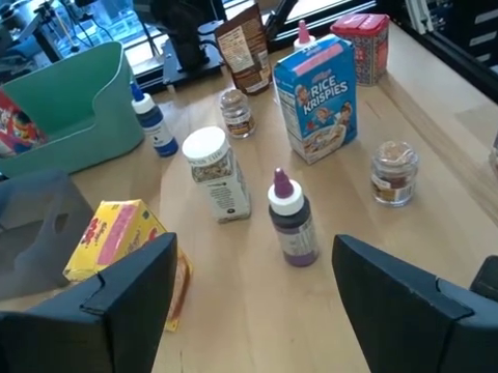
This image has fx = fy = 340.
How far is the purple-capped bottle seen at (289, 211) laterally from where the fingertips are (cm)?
The TCP must translate sideways to align with the purple-capped bottle seen at (289, 211), by 4.3 cm to the right.

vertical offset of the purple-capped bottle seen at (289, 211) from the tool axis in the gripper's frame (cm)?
In the tool frame, the vertical correction needed to align with the purple-capped bottle seen at (289, 211) is 5.4 cm down.

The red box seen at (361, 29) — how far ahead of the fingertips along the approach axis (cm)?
Projected onto the approach axis, the distance from the fingertips to the red box seen at (361, 29) comes to 38.2 cm.

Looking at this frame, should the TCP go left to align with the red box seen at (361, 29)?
no

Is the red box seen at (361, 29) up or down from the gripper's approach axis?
For pointing at the red box seen at (361, 29), the required vertical shift in the gripper frame is up.

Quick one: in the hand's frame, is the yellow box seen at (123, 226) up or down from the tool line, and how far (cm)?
The TCP, moving up or down in the gripper's frame to center on the yellow box seen at (123, 226), needs to go 6.2 cm down.

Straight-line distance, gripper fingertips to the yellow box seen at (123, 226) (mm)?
The straight-line distance between the gripper tips and the yellow box seen at (123, 226) is 180 mm.

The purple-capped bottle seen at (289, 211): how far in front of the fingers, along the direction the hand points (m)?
In the gripper's forward direction, the gap from the tips to the purple-capped bottle seen at (289, 211) measures 0.153 m.

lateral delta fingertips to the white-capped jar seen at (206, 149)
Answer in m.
I need to move sideways to line up with the white-capped jar seen at (206, 149), and the move is 0.026 m to the left.

